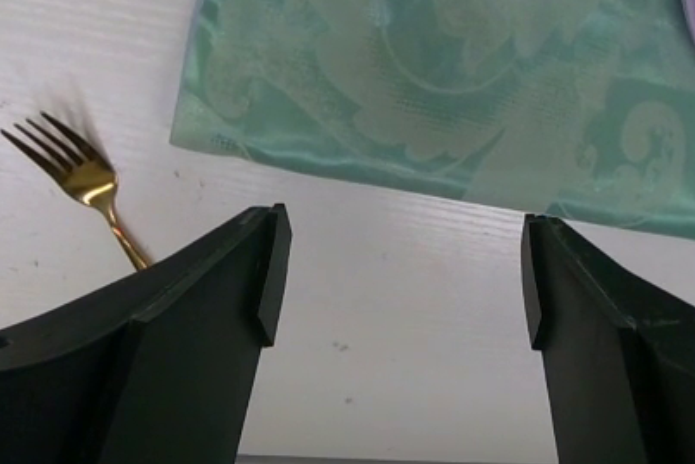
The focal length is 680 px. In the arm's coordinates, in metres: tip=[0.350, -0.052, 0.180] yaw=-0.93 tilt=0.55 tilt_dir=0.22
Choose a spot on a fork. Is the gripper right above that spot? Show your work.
Fork: pixel (66, 157)
Where the gripper would land: (326, 52)
Offset right in the picture ≈ -0.113 m
Offset up in the picture ≈ -0.042 m
Picture right, in the arm's axes = (cos(yaw), sin(yaw)) = (cos(-0.93), sin(-0.93)) = (0.598, -0.802)
Picture up, in the arm's axes = (-sin(yaw), cos(yaw)) = (0.802, 0.598)
Move = offset right × picture right + offset up × picture up = -0.113 × (0.598, -0.802) + (-0.042) × (0.802, 0.598) = (-0.101, 0.066) m
New position = tip + move = (0.350, -0.052) + (-0.101, 0.066) = (0.249, 0.014) m
Distance to move = √((-0.101)² + 0.066²) = 0.121 m
Lined up (within 0.02 m)? 0.121 ≥ 0.02, so no
